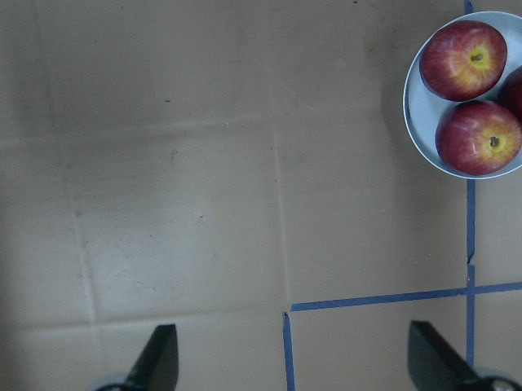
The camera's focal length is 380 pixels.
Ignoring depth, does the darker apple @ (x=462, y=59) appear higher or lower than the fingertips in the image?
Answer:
higher
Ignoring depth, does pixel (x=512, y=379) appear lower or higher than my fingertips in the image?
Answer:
lower
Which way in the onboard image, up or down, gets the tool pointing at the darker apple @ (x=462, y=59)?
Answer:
up
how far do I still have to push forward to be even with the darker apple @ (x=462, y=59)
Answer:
about 22.3 centimeters
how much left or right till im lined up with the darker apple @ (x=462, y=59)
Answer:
right: 17.8 centimeters
